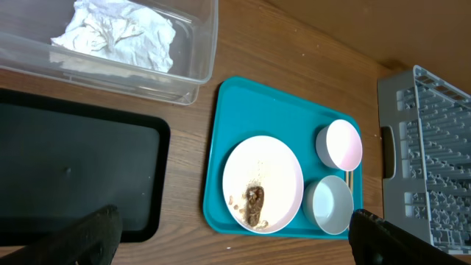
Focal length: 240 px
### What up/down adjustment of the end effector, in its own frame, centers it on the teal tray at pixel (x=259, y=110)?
11.3 centimetres down

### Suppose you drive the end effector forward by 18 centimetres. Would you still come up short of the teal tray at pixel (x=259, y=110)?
yes

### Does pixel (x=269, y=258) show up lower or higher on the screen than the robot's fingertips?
lower

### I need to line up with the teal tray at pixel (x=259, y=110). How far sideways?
4.9 centimetres to the right

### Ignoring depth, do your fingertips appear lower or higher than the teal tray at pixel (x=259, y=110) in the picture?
lower

